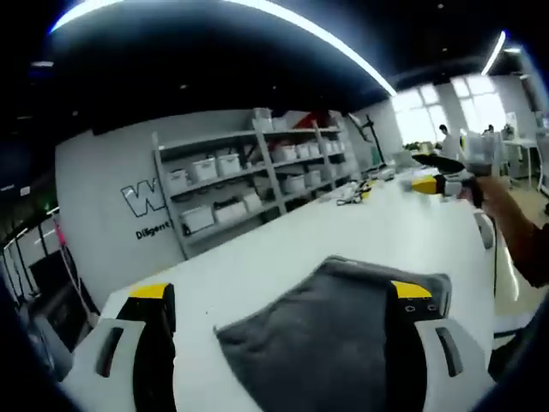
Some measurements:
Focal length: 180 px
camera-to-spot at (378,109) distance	14.7ft
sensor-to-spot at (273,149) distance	11.3ft
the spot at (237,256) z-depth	2.6ft
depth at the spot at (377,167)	6.0ft
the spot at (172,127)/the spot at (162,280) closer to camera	the spot at (162,280)
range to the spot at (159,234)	7.0ft
